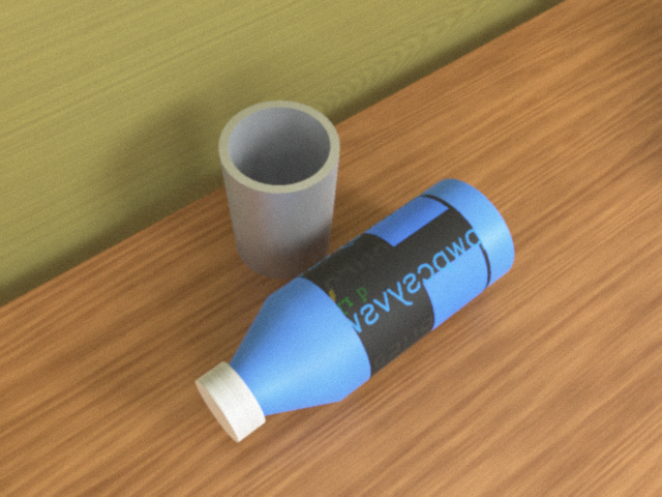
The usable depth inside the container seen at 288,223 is 7.0 centimeters.
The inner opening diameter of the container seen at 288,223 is 4.3 centimeters.
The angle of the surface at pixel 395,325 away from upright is 37°.
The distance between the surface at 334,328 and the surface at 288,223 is 5.5 centimeters.
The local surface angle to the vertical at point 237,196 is 2°.
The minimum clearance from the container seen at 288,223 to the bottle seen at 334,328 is 1.3 centimeters.
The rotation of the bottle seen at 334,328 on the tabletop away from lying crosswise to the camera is 39°.
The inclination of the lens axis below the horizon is 57°.
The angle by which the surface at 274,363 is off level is 29°.
